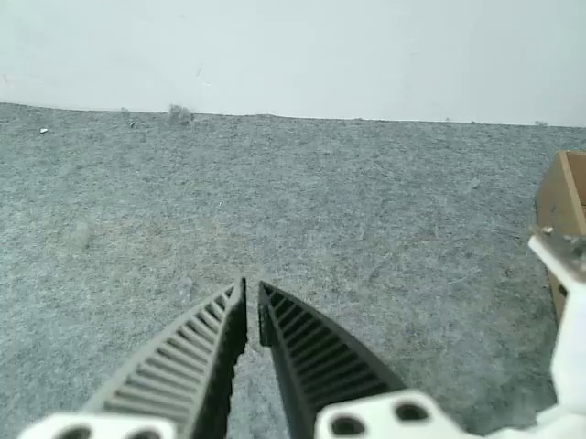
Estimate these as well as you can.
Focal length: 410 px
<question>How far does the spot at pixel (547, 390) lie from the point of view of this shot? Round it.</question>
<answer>0.23 metres</answer>
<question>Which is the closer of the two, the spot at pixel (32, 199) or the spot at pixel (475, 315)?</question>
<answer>The spot at pixel (475, 315)</answer>
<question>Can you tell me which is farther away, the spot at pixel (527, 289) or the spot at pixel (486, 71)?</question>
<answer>The spot at pixel (486, 71)</answer>
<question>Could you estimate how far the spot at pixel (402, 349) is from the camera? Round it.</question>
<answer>0.24 metres</answer>
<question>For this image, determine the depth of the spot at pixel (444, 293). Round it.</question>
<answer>0.27 metres</answer>
